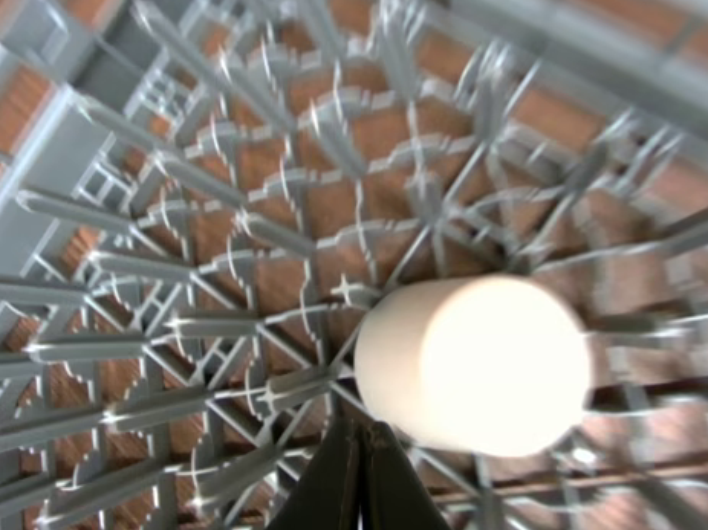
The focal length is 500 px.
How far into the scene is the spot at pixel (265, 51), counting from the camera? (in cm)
Looks like 28.4cm.
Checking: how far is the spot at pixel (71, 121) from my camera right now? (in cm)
Roughly 29.1cm from the viewpoint.
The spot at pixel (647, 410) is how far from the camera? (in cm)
About 23.8cm.
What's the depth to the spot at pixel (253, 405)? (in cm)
The depth is 27.9cm.
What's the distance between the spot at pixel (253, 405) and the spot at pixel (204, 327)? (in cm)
About 7.7cm, straight-line.
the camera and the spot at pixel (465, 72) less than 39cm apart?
yes
